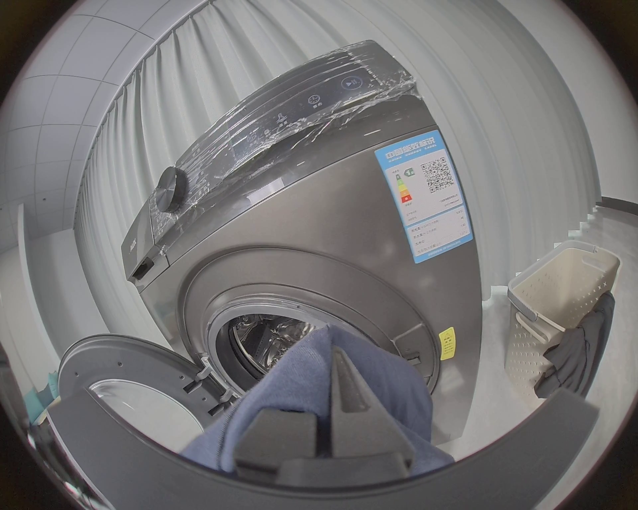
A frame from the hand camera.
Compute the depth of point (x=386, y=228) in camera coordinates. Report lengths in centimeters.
About 15.0 cm from the camera.
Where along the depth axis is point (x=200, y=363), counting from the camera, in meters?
Roughly 0.295 m from the viewpoint.
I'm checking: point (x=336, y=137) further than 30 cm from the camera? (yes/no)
No
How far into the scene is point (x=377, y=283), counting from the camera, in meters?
About 0.169 m from the camera.
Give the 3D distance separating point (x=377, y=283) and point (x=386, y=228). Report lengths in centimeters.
I'd say 5.6 cm.
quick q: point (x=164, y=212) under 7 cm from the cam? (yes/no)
No
